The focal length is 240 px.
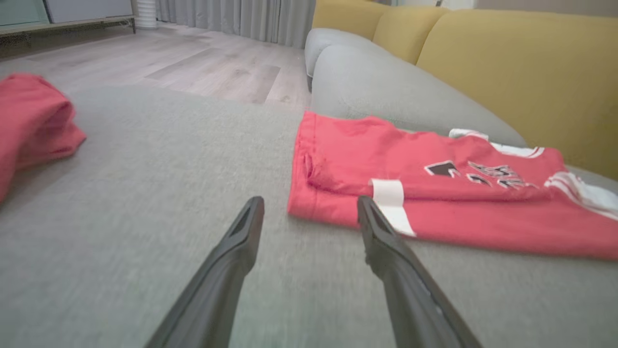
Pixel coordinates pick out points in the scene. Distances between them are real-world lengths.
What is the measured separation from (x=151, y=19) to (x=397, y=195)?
3.34 metres

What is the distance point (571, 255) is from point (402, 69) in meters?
0.96

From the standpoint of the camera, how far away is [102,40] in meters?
1.81

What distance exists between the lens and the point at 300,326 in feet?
0.40

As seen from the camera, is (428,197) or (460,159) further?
(460,159)

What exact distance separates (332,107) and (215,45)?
93.75 inches

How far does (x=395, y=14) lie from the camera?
1.86 metres

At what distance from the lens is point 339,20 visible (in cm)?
236.9

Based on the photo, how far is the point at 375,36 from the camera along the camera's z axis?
2312 millimetres

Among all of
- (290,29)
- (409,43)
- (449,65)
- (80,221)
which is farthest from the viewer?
(290,29)

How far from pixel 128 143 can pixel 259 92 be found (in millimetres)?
1413

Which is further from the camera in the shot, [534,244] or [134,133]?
[134,133]

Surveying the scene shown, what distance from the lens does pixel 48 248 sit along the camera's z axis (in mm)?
128

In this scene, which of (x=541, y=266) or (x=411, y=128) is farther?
(x=411, y=128)

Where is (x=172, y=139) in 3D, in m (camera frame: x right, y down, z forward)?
(-0.135, -0.044, 0.230)

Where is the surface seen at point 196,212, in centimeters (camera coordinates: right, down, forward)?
(-7.9, 1.9, 16.5)

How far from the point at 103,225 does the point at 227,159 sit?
10.3 cm

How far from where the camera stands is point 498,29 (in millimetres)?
853

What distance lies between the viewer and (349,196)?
191mm

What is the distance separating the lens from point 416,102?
614 mm

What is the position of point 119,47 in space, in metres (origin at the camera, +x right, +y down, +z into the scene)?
(-1.463, -1.055, 1.743)

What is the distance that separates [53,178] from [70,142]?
0.04 meters

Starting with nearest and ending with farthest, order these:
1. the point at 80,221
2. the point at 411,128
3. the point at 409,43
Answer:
the point at 80,221 → the point at 411,128 → the point at 409,43
